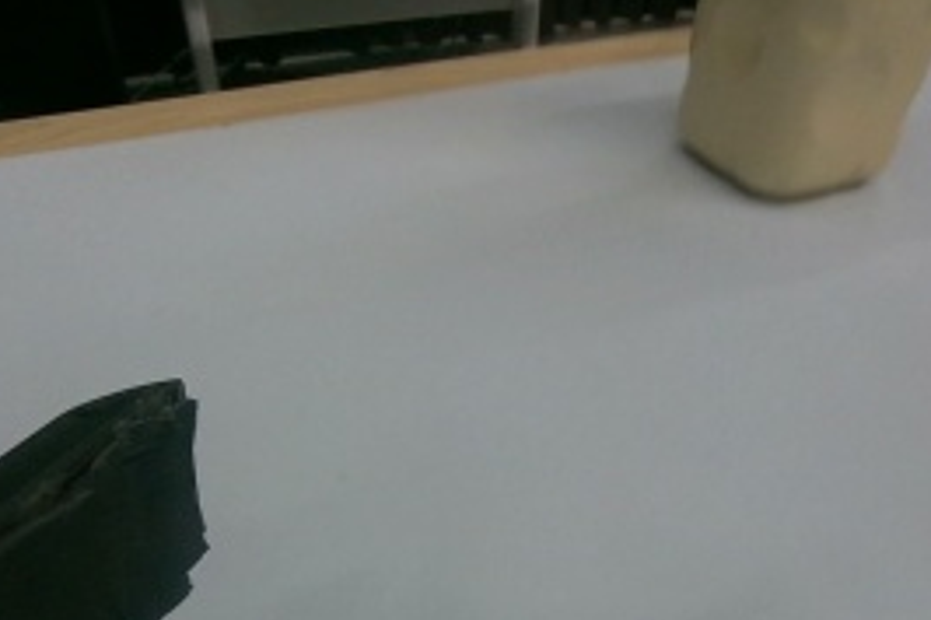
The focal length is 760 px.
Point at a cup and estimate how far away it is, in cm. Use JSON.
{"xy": [813, 75], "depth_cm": 30.1}
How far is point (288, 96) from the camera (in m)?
0.46
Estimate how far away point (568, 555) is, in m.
0.20
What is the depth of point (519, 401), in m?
0.24
